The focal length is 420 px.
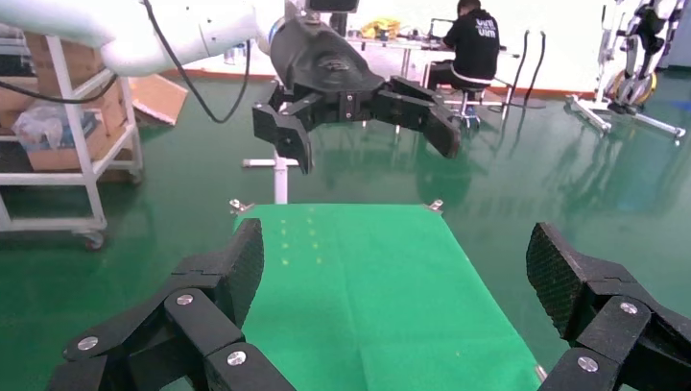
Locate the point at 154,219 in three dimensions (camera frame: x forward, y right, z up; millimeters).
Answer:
(2114, -933, -120)

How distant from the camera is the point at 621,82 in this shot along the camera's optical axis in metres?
3.78

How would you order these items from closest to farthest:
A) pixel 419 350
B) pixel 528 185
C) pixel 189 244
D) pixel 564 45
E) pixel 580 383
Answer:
pixel 580 383 < pixel 419 350 < pixel 189 244 < pixel 528 185 < pixel 564 45

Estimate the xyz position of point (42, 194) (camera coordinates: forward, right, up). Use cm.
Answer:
(221.5, -153.5, 0.3)

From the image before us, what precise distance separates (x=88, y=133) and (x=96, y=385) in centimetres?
207.2

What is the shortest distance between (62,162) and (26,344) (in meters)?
0.73

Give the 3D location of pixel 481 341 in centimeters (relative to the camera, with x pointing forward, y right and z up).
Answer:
(82.9, 27.8, -29.9)

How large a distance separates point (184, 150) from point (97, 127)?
940 millimetres

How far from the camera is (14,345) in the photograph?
1.43m

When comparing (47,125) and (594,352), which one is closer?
(594,352)

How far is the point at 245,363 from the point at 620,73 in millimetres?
4688

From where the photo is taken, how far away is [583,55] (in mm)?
4008

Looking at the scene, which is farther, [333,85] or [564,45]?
[564,45]

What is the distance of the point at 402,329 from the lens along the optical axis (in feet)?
2.83

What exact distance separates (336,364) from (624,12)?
4.22 m

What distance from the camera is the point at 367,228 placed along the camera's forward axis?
120.6cm

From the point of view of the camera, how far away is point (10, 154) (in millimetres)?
1898

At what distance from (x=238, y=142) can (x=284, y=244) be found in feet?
6.58

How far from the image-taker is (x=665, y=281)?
1.89 m

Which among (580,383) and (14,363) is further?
(14,363)

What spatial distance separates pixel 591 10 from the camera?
3.82 meters

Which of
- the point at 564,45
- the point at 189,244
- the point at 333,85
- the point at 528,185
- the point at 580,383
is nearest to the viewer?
the point at 580,383

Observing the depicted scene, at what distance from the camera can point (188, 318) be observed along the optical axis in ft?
0.31
